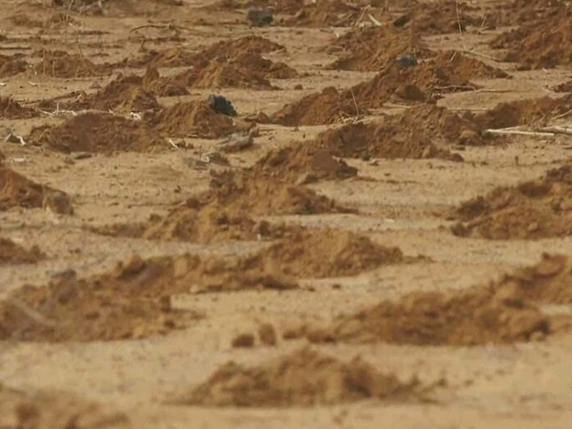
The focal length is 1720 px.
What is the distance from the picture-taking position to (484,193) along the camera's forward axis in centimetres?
934

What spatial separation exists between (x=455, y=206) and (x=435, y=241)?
0.91 metres

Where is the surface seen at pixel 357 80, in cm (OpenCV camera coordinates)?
(61, -114, 1462)

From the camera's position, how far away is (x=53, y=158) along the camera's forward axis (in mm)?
10461

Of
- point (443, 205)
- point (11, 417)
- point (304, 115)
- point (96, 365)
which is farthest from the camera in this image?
point (304, 115)

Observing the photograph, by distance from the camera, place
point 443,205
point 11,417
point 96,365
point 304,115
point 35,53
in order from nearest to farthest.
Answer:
point 11,417 → point 96,365 → point 443,205 → point 304,115 → point 35,53

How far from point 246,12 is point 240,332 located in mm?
14705

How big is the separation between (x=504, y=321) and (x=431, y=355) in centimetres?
47

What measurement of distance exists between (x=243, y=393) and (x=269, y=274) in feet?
6.42

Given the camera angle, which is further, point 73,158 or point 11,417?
point 73,158

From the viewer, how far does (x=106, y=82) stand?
47.0 ft

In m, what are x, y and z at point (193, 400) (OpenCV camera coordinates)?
(-0.27, 0.55, 5.10)

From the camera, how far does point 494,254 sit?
7.80 m

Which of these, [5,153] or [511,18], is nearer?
[5,153]

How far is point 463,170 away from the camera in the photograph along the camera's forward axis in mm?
10164

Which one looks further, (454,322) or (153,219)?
(153,219)

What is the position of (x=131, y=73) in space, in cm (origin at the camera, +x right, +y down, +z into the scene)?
(-136, -124, 1509)

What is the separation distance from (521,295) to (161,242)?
6.82 ft

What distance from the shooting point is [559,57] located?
15335 millimetres

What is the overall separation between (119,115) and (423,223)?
3.64 metres

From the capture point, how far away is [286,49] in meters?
17.0

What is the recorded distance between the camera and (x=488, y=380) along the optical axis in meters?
5.42

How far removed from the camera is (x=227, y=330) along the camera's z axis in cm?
618
